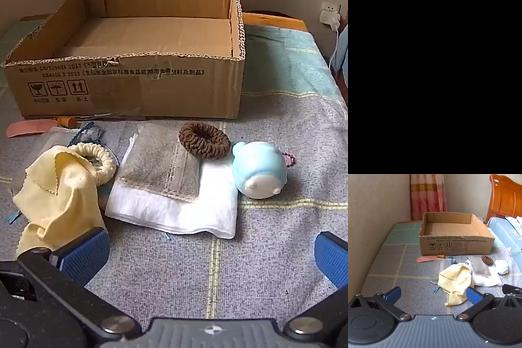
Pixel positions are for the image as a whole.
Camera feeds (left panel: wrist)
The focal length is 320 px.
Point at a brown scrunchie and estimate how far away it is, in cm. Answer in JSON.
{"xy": [203, 139], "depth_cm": 28.4}
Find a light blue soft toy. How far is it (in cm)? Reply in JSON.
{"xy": [260, 170], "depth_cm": 24.9}
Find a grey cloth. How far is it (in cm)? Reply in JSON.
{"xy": [163, 163], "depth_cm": 26.9}
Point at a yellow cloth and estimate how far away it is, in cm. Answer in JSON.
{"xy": [56, 202], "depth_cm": 24.3}
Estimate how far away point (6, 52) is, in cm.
43.1
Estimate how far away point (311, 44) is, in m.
0.48
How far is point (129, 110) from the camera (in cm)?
32.3
